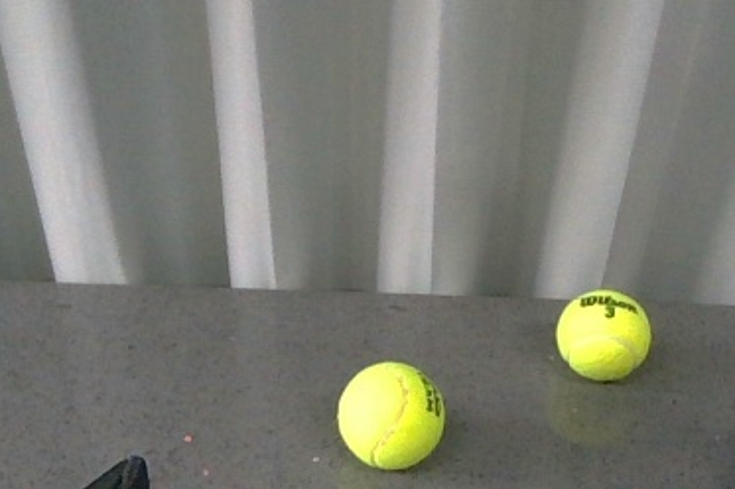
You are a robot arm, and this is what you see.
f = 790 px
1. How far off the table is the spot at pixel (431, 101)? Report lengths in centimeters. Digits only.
17.9
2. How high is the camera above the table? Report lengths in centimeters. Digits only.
33.9
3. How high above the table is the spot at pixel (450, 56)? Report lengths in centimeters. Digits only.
21.3
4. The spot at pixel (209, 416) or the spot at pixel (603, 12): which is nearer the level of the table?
spot at pixel (209, 416)
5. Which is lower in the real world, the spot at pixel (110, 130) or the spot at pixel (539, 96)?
spot at pixel (110, 130)
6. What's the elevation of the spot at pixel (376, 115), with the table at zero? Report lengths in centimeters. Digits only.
15.7
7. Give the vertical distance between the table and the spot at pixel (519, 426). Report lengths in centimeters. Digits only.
0.0
